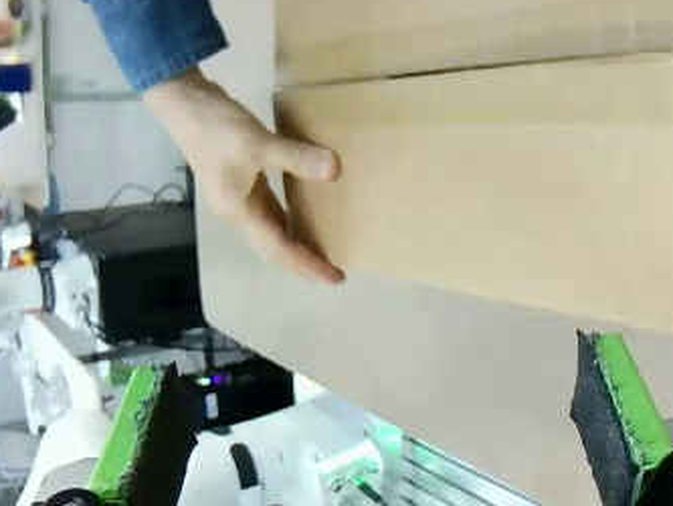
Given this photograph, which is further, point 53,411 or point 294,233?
point 53,411

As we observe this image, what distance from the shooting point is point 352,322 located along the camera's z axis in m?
0.693

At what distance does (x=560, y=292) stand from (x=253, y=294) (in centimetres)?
54.0

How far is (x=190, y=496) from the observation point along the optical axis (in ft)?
2.547

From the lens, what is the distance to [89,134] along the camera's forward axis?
3831mm

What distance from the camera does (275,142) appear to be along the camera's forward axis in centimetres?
49.8

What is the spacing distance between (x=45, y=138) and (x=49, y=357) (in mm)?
792

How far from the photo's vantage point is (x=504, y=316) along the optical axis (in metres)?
0.533

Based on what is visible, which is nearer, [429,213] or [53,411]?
[429,213]

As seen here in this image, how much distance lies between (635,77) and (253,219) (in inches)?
11.57

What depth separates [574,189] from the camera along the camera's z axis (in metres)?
0.338

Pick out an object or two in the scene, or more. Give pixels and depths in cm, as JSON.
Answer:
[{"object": "box", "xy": [530, 92], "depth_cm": 35.1}]

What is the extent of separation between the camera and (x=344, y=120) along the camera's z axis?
0.483 m

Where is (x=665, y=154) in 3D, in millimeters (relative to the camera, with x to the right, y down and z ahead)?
(142, -41, 294)

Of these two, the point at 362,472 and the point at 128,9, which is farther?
the point at 362,472

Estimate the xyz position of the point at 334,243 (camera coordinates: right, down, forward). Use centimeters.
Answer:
(-0.1, -0.6, 51.3)

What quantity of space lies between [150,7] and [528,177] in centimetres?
25.8

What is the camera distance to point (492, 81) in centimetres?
37.0
